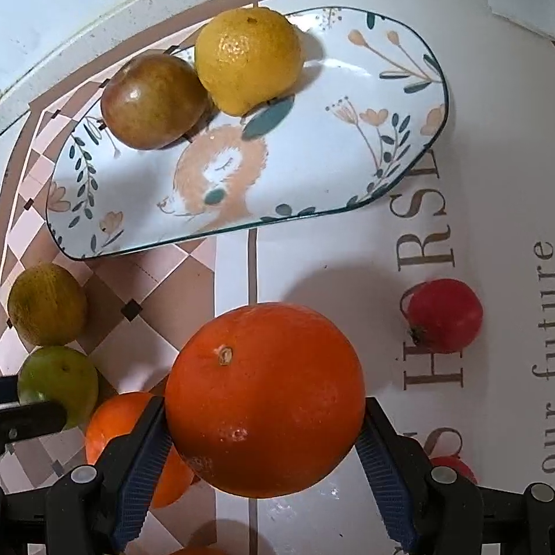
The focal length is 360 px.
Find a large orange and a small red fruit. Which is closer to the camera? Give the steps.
Large orange: at (265, 399), depth ~ 8.7 cm
Small red fruit: at (443, 315), depth ~ 12.8 cm
Compare the depths: 8.7 < 12.8
Closer to the camera: large orange
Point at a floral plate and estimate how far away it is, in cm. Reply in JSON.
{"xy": [323, 160], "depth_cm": 17.4}
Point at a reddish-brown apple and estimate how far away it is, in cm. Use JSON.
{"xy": [155, 102], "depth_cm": 17.1}
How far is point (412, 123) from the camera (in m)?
0.149
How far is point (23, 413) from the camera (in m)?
0.149
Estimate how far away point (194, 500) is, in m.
0.181
